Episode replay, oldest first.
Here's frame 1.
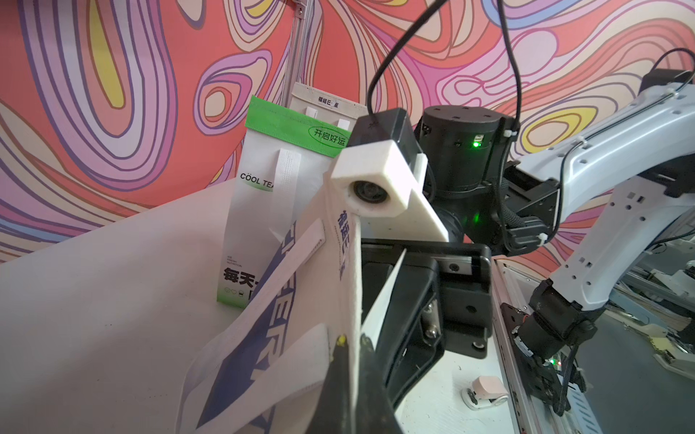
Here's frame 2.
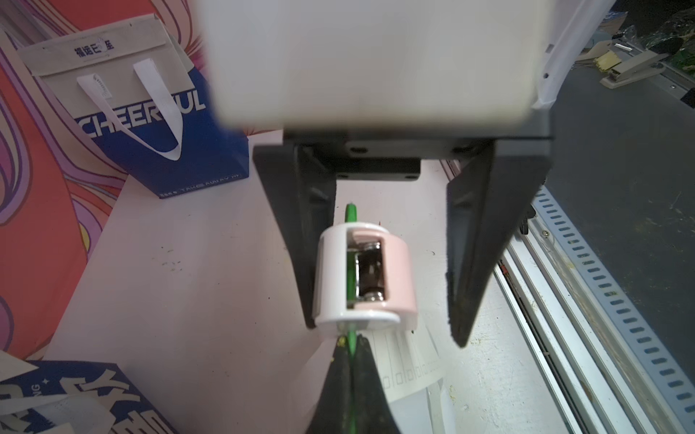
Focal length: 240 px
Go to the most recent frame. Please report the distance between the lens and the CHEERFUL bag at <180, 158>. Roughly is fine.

45 cm.

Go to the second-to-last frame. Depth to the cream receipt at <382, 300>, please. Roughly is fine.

13 cm.

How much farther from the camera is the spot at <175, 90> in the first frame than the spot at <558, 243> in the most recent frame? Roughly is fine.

8 cm.

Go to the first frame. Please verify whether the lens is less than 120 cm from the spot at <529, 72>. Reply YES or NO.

YES.

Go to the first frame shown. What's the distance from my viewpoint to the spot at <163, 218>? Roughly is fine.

47 cm.

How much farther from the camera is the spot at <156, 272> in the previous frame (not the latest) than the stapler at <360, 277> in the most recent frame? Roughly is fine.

27 cm.

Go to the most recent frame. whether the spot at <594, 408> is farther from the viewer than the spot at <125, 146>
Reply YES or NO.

NO.

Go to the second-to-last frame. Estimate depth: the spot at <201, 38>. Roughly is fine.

47 cm.

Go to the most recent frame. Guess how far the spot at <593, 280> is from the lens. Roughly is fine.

35 cm.

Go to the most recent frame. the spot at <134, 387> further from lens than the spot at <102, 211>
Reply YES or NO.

NO.

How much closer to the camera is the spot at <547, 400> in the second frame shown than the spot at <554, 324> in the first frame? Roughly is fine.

13 cm.

